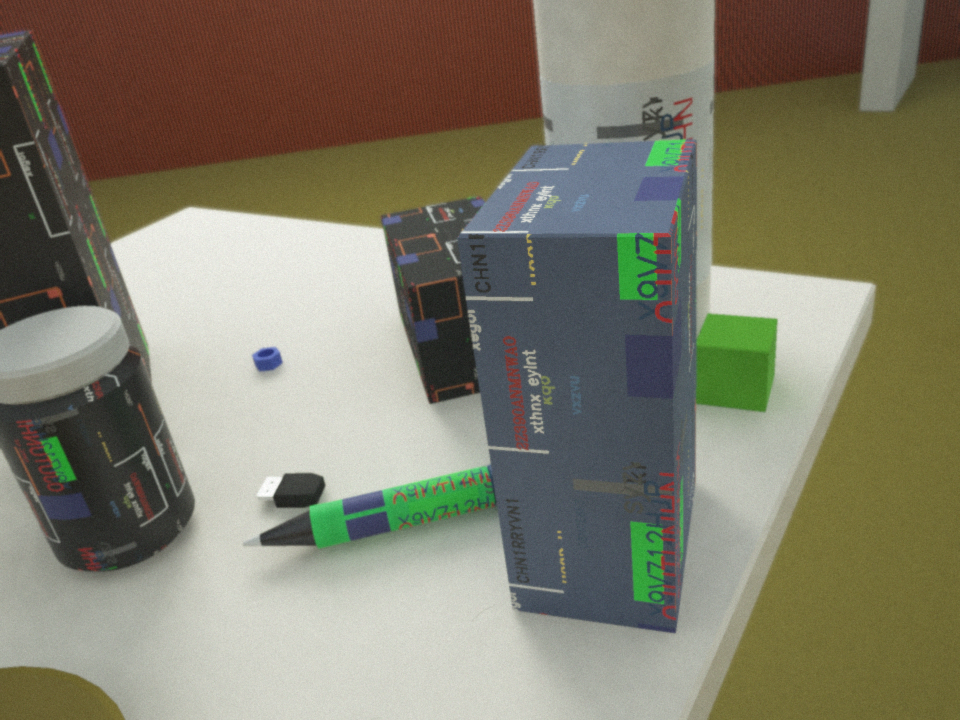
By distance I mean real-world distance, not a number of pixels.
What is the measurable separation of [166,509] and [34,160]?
16.3 cm

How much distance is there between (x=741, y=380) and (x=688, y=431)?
10.5cm

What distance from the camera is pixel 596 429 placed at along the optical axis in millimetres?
266

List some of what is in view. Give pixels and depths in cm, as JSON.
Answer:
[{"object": "jar", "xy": [89, 440], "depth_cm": 33.6}, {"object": "marker", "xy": [384, 510], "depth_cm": 36.0}]

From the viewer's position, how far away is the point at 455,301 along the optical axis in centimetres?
43.3

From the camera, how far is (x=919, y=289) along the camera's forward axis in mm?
1832

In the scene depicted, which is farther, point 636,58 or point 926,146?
point 926,146

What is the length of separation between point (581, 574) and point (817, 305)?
0.28 meters

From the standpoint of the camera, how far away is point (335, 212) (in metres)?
2.80

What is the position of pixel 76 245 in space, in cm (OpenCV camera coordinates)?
(-18.8, -5.3, 38.6)

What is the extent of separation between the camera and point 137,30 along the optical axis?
3.29 meters

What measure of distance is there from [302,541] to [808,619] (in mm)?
937

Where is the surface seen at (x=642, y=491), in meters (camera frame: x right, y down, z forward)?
(0.053, 0.043, 0.273)

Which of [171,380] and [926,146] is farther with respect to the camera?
[926,146]

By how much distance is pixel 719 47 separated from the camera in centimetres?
344.4

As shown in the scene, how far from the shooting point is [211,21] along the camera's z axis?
329.2cm

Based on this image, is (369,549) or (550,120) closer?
(369,549)

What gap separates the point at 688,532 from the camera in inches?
13.46
